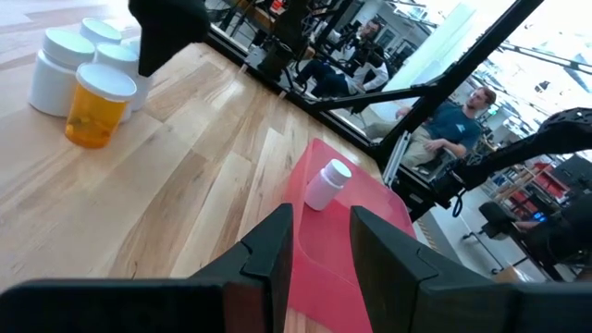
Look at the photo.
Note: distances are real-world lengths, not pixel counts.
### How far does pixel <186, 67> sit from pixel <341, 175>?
34.3 cm

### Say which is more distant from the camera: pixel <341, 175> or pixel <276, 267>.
Pixel <341, 175>

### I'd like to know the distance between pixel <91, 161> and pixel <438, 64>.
403.6 cm

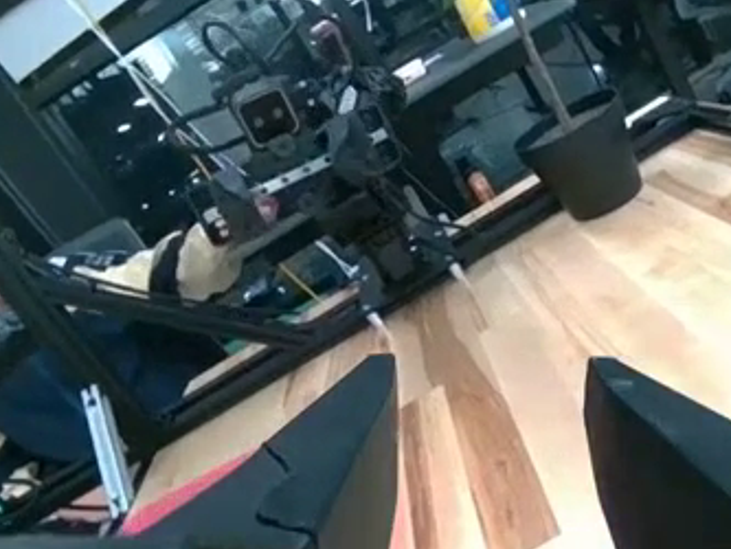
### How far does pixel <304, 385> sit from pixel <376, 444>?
72.1 cm

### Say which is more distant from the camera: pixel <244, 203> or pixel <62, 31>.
Pixel <62, 31>

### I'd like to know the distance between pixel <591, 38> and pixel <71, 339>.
297.2 cm

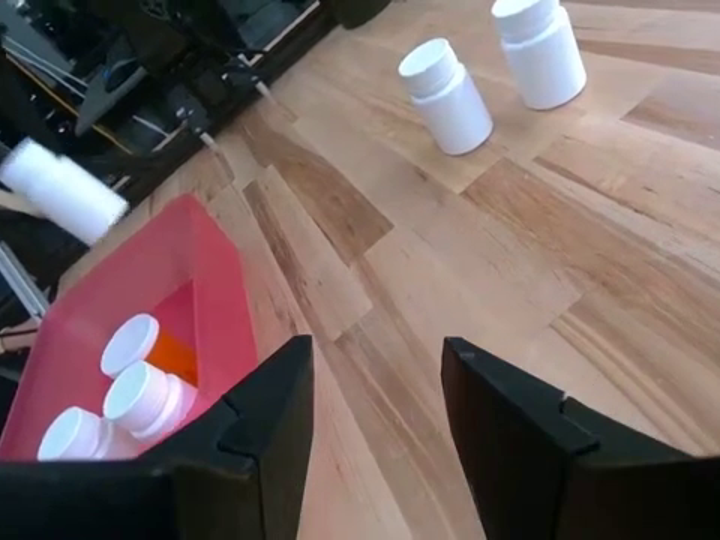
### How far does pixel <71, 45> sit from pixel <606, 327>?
385.6 cm

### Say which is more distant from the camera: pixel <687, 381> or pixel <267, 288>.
Pixel <267, 288>

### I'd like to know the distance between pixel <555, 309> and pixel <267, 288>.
22.4 cm

